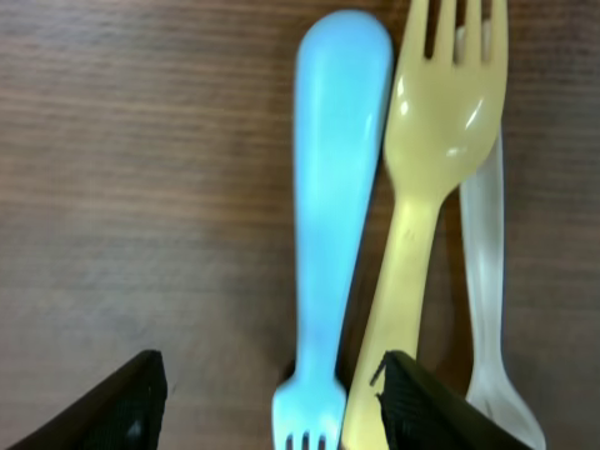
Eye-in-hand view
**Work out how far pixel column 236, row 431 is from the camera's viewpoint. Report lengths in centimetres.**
~15.3 cm

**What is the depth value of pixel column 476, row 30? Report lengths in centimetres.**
~9.4 cm

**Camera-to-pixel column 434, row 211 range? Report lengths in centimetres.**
~11.2 cm

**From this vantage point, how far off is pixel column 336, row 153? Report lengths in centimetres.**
~10.1 cm

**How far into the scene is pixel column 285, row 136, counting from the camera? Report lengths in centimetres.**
~10.7 cm

